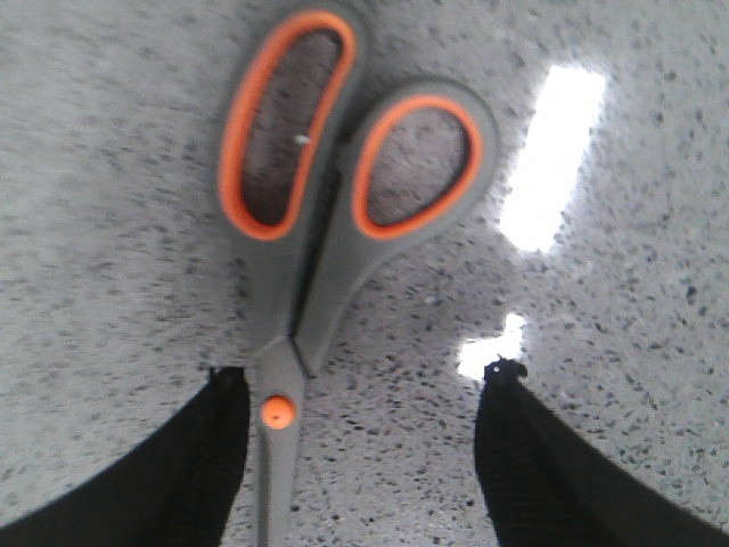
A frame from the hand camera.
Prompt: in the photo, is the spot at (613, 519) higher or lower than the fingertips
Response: lower

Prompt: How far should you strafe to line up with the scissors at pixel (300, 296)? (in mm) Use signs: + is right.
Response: -18

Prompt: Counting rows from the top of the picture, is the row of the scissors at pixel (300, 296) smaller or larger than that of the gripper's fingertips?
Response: smaller

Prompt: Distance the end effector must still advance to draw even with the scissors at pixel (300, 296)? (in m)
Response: 0.055

